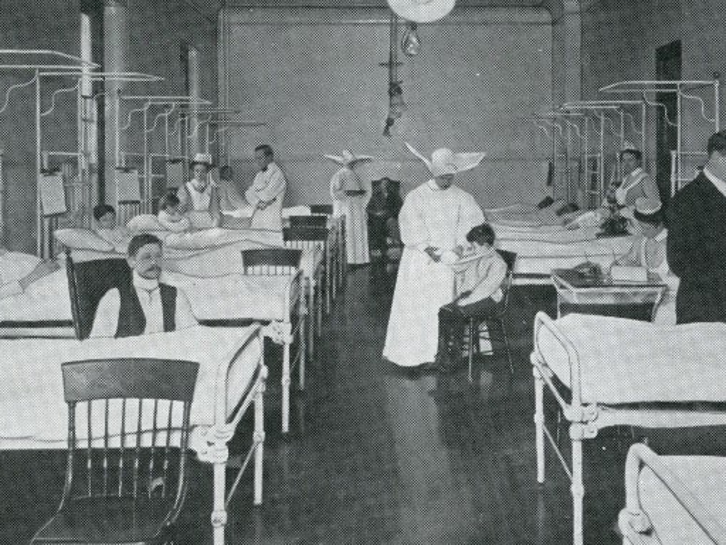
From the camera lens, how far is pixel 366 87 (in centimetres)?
1592

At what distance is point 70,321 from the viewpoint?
19.3 ft

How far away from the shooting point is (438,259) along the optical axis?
6.99m

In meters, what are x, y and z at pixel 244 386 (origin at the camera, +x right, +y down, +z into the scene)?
(-0.45, 0.44, 3.78)

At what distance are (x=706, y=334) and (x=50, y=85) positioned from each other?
5.82m

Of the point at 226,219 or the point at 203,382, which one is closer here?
the point at 203,382

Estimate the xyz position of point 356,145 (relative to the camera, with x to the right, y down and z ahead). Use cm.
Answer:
(-10, -210, 1600)

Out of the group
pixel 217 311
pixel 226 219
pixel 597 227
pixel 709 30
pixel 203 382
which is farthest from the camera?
pixel 226 219

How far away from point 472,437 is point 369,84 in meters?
11.3

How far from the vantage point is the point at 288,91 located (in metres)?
15.9

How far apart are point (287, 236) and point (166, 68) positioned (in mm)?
4529

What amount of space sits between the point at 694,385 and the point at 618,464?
1.27m

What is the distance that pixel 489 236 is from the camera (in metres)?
6.91

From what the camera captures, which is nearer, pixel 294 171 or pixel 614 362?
pixel 614 362

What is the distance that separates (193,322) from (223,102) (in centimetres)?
1082

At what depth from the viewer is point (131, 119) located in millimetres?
10532

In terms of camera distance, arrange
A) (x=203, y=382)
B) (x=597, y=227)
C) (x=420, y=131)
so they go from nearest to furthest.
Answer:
(x=203, y=382) → (x=597, y=227) → (x=420, y=131)

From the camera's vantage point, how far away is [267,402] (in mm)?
6072

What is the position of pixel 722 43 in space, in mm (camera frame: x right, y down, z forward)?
(2974, -1895, 7938)

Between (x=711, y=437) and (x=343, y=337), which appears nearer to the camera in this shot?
(x=711, y=437)

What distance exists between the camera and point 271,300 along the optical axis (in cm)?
541

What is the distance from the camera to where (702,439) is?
2.84 m

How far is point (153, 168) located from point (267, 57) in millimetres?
5006
